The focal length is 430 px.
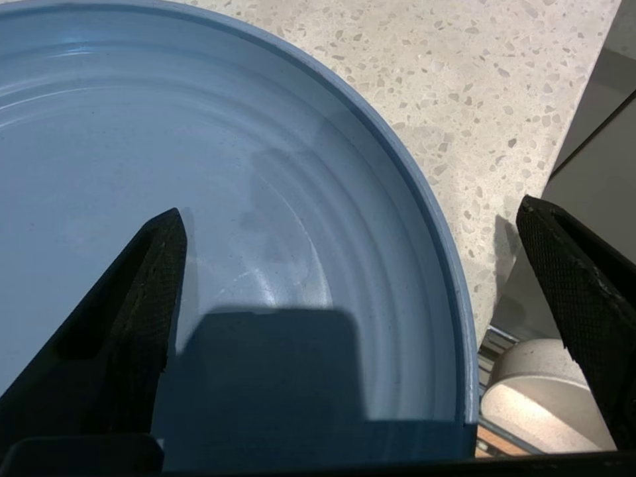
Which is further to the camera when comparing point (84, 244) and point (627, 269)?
point (84, 244)

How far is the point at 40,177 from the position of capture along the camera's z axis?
145mm

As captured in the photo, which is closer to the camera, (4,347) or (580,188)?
(4,347)

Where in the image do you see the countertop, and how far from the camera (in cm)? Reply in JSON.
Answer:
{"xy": [481, 79], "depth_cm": 16.1}

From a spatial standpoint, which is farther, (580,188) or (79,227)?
(580,188)

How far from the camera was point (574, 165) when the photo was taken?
1.022ft

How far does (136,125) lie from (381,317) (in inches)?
4.16

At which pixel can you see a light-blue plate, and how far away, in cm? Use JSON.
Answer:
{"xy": [98, 165], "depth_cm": 14.7}

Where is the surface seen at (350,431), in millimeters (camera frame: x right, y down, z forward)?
(9, 54, 120)

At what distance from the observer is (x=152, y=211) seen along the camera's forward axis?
0.468 feet

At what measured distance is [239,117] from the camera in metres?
0.148

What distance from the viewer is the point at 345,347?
5.00 inches

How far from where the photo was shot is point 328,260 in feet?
0.442

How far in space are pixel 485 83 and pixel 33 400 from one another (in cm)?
16.6

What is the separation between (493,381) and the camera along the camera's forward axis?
1.156 feet

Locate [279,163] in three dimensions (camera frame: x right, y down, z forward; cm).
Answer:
(-1.3, -2.5, 14.4)

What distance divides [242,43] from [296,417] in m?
0.117

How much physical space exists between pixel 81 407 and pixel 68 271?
7.8 cm

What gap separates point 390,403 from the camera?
0.117 m
